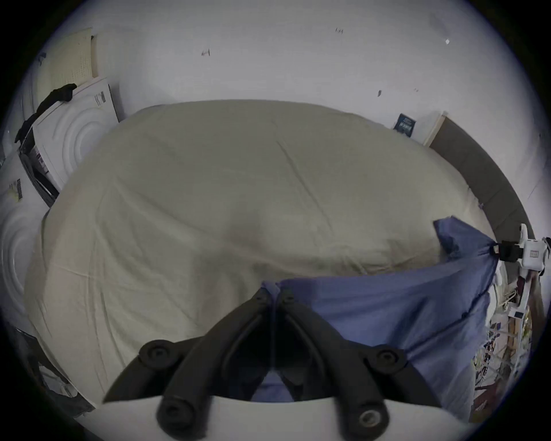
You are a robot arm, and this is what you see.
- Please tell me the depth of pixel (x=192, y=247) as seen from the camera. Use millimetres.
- About 201 millimetres from the camera.
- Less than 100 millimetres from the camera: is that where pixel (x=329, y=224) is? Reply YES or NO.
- NO
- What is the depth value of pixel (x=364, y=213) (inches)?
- Roughly 11 inches.
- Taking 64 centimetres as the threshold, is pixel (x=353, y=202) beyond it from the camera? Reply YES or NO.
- NO
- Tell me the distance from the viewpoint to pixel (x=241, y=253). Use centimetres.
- 21 centimetres.
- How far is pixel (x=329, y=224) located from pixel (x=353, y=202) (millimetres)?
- Best guess: 81 millimetres.
